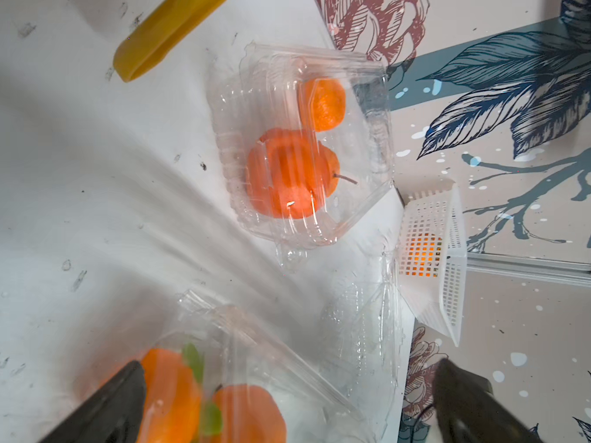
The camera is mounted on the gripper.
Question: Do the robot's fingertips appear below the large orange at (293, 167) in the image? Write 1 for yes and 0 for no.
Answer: 1.

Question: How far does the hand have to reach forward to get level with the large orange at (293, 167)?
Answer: 15.5 centimeters.

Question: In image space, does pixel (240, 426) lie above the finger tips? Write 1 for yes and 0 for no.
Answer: 0.

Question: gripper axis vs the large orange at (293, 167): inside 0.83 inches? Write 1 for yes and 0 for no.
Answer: 1

